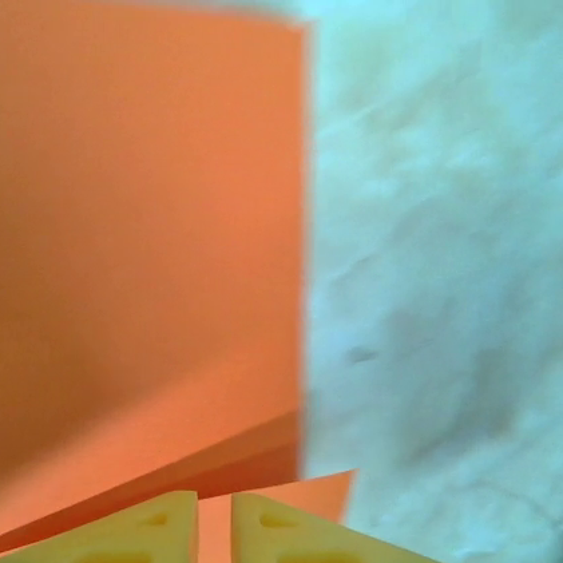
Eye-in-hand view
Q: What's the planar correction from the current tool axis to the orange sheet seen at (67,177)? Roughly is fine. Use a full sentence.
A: The alignment correction needed for the orange sheet seen at (67,177) in gripper coordinates is 28 mm to the left and 54 mm up.
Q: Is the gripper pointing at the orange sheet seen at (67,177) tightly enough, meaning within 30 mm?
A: No.
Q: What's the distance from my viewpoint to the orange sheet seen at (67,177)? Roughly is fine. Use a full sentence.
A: In camera coordinates, the orange sheet seen at (67,177) has a depth of 98 mm.
